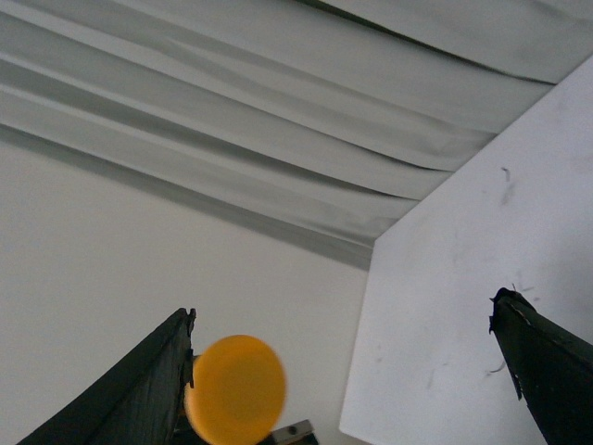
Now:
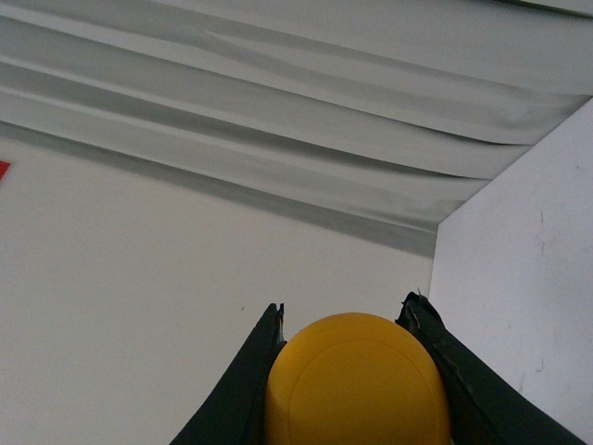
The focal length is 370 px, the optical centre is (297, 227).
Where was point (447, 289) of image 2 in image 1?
[378, 299]
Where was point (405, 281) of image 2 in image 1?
[342, 291]
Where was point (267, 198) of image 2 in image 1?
[216, 204]
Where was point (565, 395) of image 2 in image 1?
[463, 383]
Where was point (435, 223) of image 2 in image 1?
[372, 239]
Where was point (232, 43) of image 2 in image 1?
[192, 51]
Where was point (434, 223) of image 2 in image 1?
[371, 239]
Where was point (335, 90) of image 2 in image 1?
[285, 105]
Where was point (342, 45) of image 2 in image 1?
[292, 66]
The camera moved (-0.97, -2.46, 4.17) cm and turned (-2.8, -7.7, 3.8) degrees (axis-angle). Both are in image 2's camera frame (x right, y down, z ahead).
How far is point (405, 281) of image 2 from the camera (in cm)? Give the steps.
In image 1: (342, 291)
Lens distortion: small
Without the rotation = (342, 291) rotated by (2.8, 7.7, -3.8) degrees = (397, 269)
Parallax in y = 269 - 281 = -12 px
Pixels from centre = 269 - 227 = 42 px
Depth = (focal length × move down - pixels from centre × move ahead) / parallax = (370 × (-2.46) - 42 × 4.17) / (-12) = (-910.2 - 175.14) / (-12) = -1085.34 / (-12) = 90.4 cm
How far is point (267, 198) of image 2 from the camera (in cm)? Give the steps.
In image 1: (216, 204)
Lens distortion: small
Without the rotation = (216, 204) rotated by (2.8, 7.7, -3.8) degrees = (265, 190)
Parallax in y = 190 - 198 = -8 px, too small to triangulate
Depth ≈ 93.8 cm
